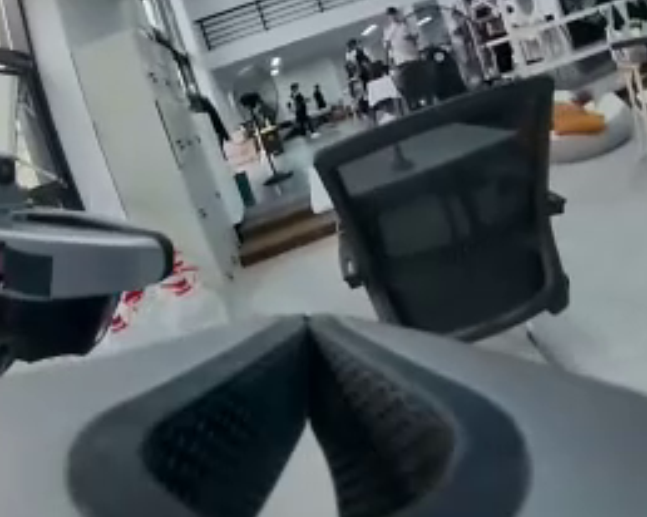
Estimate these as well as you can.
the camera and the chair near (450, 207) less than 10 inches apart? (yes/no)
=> No.
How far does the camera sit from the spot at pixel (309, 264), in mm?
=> 2669 millimetres.
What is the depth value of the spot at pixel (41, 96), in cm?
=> 181.4 centimetres.
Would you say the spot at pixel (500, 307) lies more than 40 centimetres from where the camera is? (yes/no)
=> Yes.
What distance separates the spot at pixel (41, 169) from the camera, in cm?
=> 188.7 centimetres.
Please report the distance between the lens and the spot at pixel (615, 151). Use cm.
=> 229.5 centimetres.
